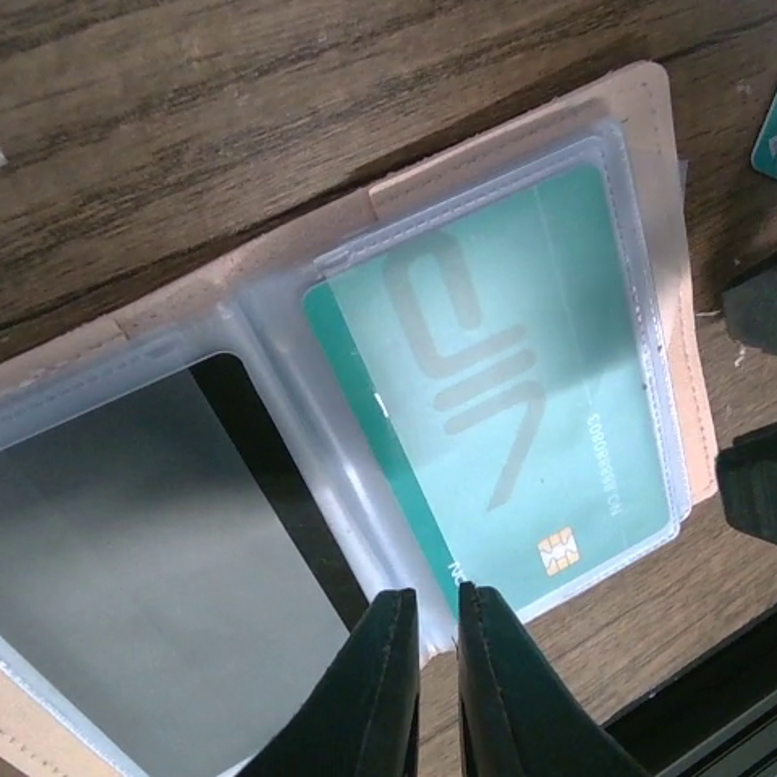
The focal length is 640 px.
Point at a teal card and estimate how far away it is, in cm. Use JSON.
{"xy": [478, 340], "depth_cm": 11.0}
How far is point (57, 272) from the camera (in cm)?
9.2
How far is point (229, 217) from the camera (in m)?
0.099
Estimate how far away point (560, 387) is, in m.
0.120
